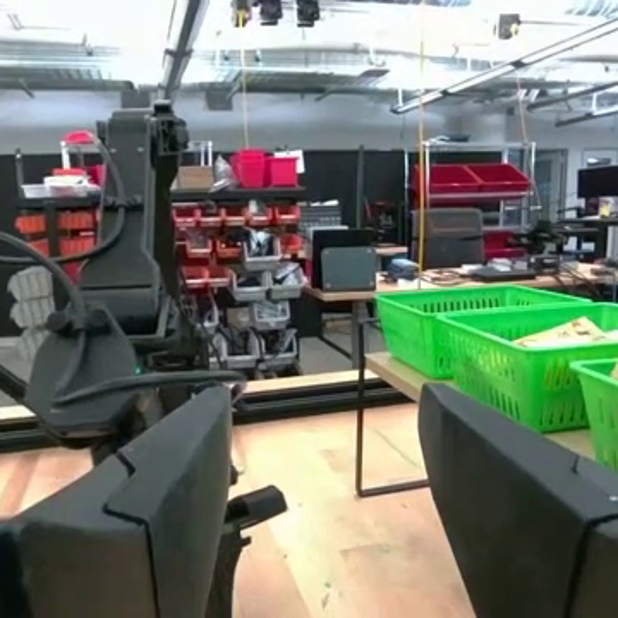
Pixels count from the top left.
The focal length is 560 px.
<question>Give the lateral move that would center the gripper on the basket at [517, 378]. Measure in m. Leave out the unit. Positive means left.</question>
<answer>-0.136</answer>
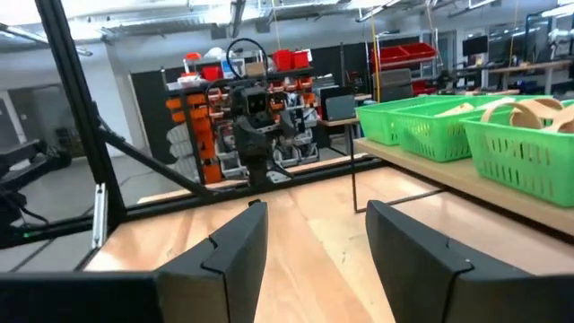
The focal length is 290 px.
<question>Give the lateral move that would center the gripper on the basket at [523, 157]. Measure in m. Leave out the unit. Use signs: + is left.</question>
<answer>-0.173</answer>
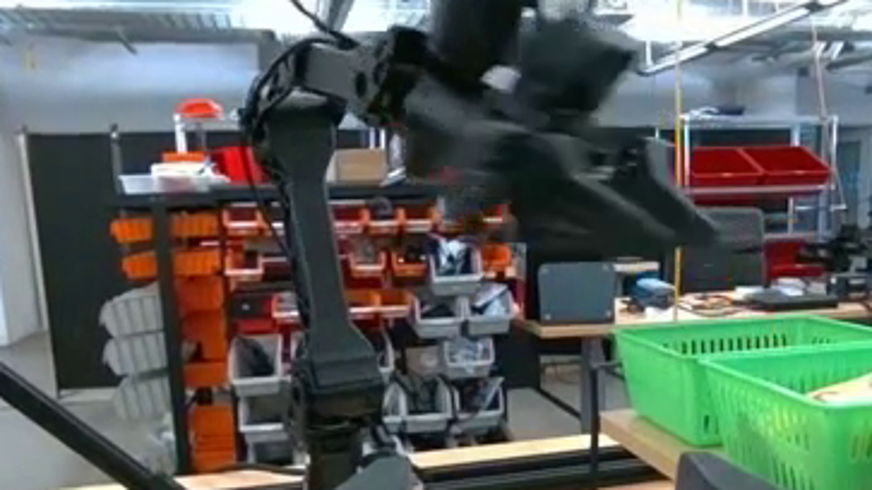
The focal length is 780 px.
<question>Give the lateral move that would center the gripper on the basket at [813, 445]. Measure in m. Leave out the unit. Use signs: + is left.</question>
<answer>-0.136</answer>
